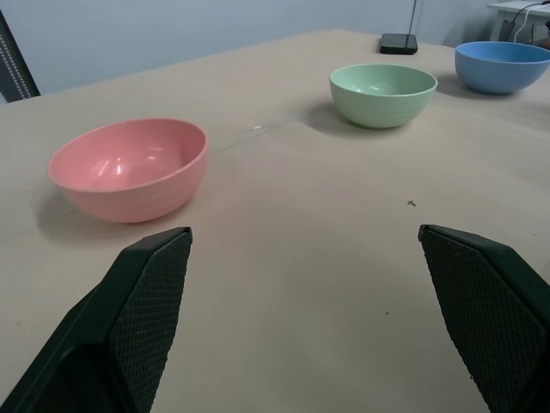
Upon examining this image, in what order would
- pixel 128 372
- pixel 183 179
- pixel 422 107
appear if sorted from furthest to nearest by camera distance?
pixel 422 107, pixel 183 179, pixel 128 372

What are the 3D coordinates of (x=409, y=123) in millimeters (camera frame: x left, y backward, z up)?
(-171, -430, 108)

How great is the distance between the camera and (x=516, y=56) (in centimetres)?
52.3

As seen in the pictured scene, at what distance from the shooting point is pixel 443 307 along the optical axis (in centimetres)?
9.0

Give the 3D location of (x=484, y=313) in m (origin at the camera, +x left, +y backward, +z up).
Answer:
(-0.045, -0.072, -0.023)

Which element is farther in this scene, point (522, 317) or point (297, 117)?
point (297, 117)

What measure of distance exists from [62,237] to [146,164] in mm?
100

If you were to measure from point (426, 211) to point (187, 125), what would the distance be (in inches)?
9.11

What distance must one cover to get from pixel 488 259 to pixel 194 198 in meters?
0.28

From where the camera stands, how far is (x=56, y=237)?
0.29 m

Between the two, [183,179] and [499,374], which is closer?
[499,374]

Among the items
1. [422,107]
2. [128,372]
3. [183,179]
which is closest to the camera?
[128,372]

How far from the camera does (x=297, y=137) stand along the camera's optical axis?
412 millimetres

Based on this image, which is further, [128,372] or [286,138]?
[286,138]

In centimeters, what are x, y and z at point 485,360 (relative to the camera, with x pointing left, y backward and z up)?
(-4.5, -7.2, -3.3)

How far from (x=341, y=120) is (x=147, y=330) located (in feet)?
1.37

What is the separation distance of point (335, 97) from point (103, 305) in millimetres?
399

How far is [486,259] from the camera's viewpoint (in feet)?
0.24

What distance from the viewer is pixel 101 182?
313mm

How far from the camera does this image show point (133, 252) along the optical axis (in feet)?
0.25

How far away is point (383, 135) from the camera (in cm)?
40.5

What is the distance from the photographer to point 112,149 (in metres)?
0.33

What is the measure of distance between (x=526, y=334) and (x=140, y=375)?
0.237 ft
